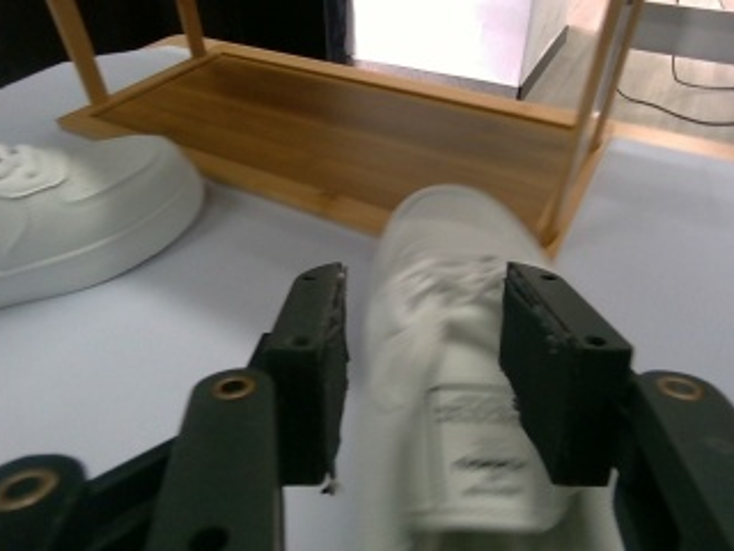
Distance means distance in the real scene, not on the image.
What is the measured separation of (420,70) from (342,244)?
6.094 ft

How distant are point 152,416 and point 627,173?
14.92 inches

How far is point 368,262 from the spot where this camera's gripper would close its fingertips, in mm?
218

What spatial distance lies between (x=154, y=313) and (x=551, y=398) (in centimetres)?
27.6

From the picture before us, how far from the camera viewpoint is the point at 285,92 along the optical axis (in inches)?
20.11

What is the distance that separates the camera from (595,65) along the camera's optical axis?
0.251m

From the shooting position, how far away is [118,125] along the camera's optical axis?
1.558 feet

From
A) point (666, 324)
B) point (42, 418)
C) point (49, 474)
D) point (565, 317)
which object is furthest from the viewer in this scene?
point (666, 324)

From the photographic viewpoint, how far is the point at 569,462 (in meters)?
0.077

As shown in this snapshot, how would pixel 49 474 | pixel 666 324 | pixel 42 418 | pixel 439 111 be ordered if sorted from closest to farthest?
pixel 49 474
pixel 42 418
pixel 666 324
pixel 439 111

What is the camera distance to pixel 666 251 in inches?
12.84

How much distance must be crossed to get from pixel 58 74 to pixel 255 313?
468 mm

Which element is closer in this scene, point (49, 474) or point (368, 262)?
point (49, 474)

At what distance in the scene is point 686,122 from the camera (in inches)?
68.98

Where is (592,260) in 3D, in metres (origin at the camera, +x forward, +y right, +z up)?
(0.323, 0.149, 0.010)

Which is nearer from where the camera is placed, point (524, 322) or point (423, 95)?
point (524, 322)

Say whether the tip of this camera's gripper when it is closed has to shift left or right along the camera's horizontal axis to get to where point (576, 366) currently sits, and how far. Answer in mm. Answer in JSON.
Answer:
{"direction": "right", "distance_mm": 19}

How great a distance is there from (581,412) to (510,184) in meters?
0.329

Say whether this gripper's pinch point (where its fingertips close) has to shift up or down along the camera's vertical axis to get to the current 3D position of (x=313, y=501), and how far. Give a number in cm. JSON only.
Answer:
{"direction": "down", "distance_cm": 9.4}

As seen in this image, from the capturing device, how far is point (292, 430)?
7.8 cm

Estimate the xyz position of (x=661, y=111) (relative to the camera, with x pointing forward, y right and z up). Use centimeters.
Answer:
(182.1, 110.4, 61.4)

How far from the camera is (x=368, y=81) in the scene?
520mm

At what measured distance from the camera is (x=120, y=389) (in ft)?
0.879

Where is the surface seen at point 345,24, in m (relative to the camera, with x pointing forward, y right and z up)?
(1.801, -0.078, 0.909)

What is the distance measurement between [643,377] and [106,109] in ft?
1.798

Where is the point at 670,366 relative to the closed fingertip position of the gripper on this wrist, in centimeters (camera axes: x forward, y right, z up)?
(15.0, 15.2, -4.3)

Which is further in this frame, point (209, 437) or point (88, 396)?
point (88, 396)
